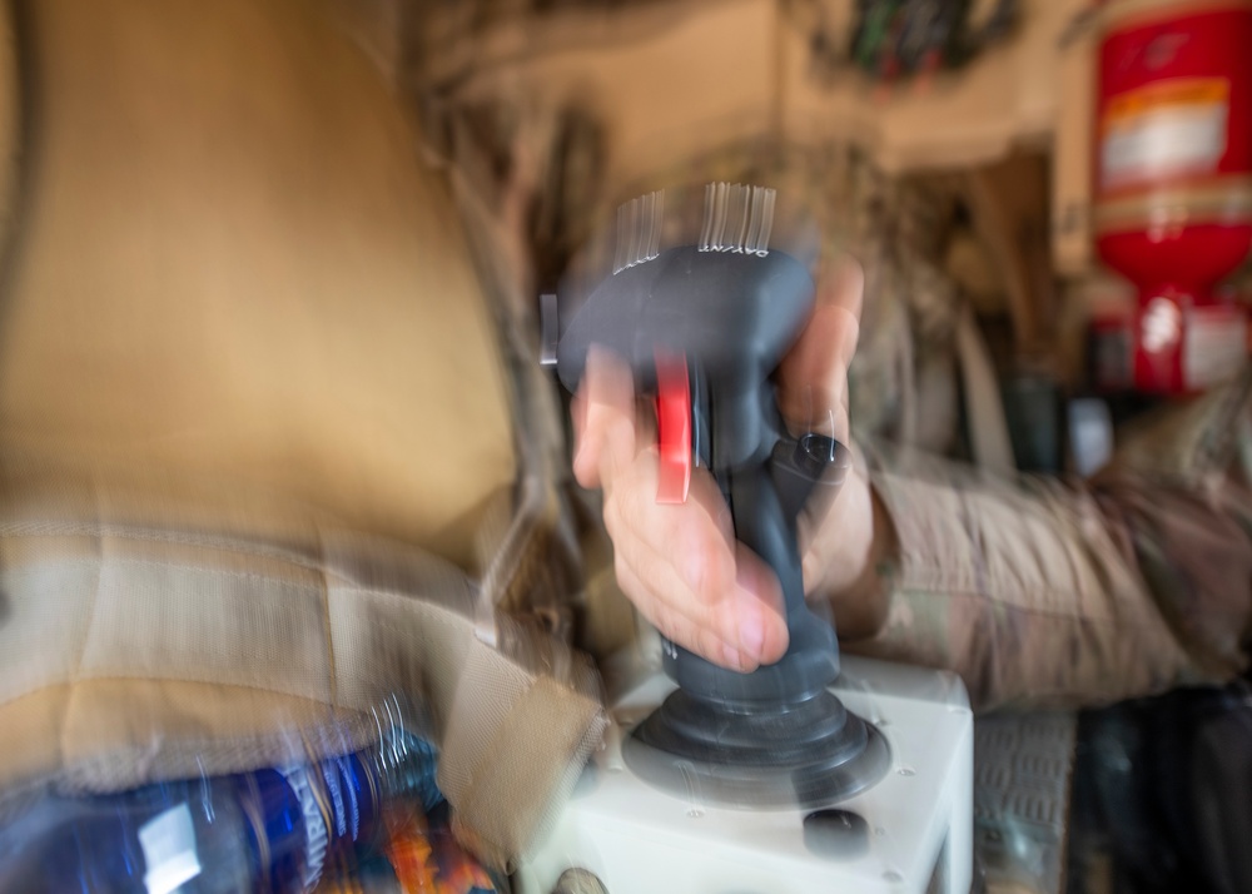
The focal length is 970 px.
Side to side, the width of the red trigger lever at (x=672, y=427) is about 0.010 m.
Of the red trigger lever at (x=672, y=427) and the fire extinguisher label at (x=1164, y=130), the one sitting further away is the fire extinguisher label.
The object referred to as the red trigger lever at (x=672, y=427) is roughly 0.045 m long.
